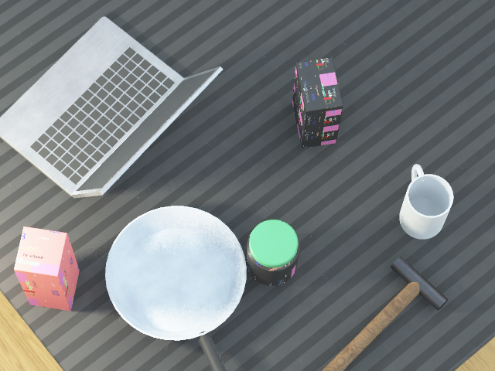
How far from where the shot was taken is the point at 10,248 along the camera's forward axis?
240.7 cm

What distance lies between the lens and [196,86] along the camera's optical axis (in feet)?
7.725

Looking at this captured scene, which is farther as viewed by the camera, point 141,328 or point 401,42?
point 401,42

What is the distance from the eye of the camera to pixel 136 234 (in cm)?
239.7

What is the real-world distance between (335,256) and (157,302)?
0.319 meters

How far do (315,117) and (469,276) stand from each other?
0.386 m

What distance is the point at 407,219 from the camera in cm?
237.8

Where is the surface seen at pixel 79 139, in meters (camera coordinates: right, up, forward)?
(-0.301, 0.082, 2.471)

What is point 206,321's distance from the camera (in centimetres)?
236.0

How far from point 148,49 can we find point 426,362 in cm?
76.5

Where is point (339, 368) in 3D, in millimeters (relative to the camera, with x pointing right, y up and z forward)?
(153, -306, 2312)

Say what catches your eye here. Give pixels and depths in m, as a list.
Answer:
- box (47, 268): 2.189 m
- laptop (98, 110): 2.493 m

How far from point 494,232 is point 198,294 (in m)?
0.532

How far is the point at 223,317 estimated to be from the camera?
2329 millimetres

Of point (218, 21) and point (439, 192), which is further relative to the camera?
point (218, 21)

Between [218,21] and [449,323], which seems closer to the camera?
[449,323]

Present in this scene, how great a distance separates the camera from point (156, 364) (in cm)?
233.5

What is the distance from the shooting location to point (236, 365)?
2.336 meters
